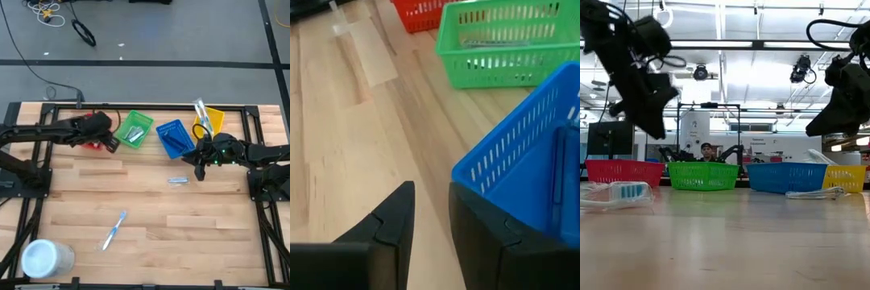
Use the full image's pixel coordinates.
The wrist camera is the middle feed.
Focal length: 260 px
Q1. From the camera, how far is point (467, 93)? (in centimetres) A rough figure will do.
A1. 31

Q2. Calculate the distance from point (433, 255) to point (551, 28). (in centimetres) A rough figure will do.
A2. 30

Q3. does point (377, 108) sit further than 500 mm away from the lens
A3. no

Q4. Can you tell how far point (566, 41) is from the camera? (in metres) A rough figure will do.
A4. 0.31

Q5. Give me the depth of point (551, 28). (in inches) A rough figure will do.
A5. 13

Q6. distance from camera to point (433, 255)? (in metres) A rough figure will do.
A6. 0.20

